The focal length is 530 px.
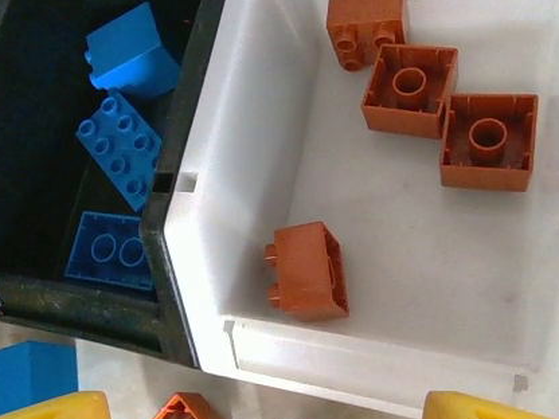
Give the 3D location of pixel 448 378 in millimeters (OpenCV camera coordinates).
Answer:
(50, 51, 159)

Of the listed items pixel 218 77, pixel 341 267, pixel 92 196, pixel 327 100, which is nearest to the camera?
pixel 218 77

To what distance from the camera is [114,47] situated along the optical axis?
263 mm

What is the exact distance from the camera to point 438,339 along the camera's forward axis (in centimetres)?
20.0

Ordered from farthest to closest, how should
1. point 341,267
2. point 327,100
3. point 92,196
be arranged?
1. point 92,196
2. point 327,100
3. point 341,267

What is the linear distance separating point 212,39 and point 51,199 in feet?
0.435

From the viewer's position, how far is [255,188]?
20.1 cm

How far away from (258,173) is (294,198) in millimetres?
40

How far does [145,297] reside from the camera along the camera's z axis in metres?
0.203

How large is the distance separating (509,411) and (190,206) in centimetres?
10.9

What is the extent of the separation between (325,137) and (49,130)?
13.6 centimetres

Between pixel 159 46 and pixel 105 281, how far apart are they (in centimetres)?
11.5

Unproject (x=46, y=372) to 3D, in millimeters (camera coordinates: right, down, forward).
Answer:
(-104, 72, 229)

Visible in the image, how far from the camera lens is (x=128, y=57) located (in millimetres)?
257

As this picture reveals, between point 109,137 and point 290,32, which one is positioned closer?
point 290,32

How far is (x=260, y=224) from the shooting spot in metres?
0.207

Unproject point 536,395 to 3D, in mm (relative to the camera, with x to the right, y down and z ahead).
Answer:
(71, 52, 147)

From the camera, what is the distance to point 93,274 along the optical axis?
9.30 inches

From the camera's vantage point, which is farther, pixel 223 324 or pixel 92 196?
pixel 92 196

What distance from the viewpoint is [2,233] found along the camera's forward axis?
0.778 feet

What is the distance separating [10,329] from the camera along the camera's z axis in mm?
270

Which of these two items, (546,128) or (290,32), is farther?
(290,32)

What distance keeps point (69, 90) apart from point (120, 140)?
1.64 inches
